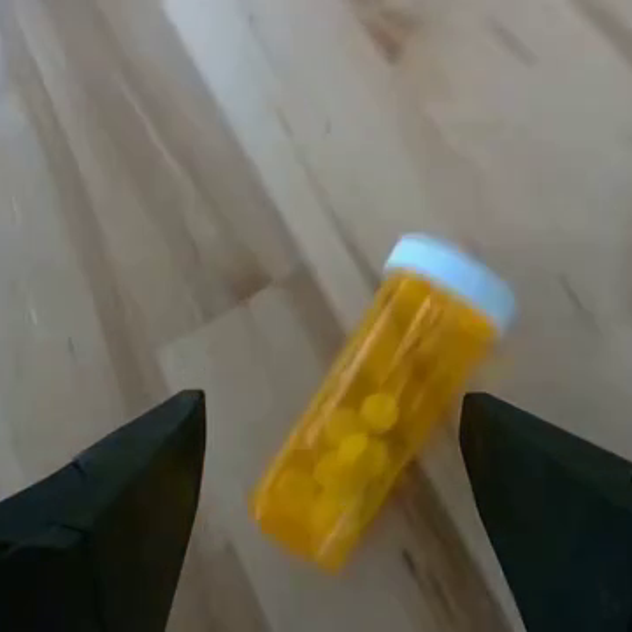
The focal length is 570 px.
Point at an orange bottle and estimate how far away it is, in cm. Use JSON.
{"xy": [436, 322], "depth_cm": 10.4}
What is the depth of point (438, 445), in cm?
12.1
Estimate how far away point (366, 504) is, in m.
0.108
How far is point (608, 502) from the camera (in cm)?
6.6
